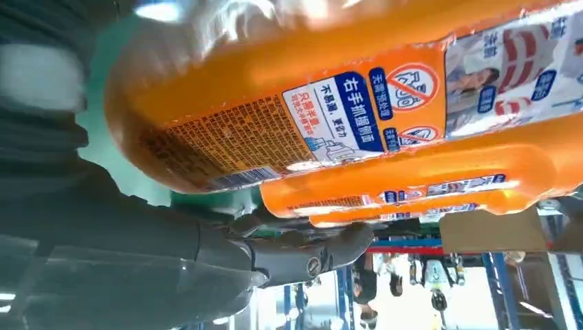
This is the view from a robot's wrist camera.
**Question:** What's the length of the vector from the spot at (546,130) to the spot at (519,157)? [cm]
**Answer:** 2.3 cm.

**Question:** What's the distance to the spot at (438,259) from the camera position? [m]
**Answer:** 4.552 m.

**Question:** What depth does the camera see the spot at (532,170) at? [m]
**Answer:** 0.207 m.

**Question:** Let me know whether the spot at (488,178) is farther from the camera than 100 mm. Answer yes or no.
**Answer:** Yes.

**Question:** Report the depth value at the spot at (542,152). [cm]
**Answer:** 19.8 cm.

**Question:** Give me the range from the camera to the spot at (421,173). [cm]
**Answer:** 22.1 cm.

